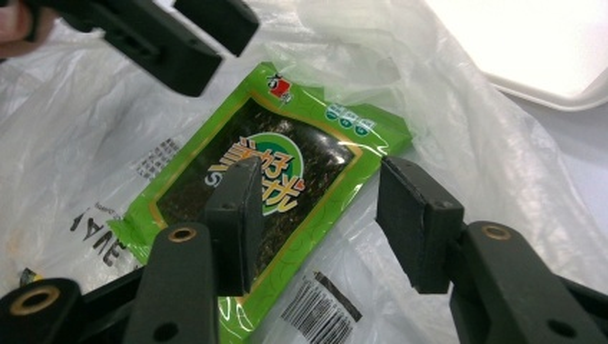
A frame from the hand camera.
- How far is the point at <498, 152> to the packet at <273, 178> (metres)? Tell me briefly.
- The Euclidean distance from the point at <498, 152> to the packet at <273, 178> measures 0.12 m.
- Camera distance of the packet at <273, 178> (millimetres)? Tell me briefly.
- The distance between the lens and the packet at <273, 178> is 173 mm.
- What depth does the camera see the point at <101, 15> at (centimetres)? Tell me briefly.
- The point at <101, 15> lies at roughly 11 cm from the camera.
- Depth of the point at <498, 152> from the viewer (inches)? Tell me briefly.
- In camera coordinates, the point at <498, 152> has a depth of 6 in.
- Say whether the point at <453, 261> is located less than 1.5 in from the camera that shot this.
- no
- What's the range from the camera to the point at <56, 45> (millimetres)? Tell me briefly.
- From the lens, the point at <56, 45> is about 305 mm away.
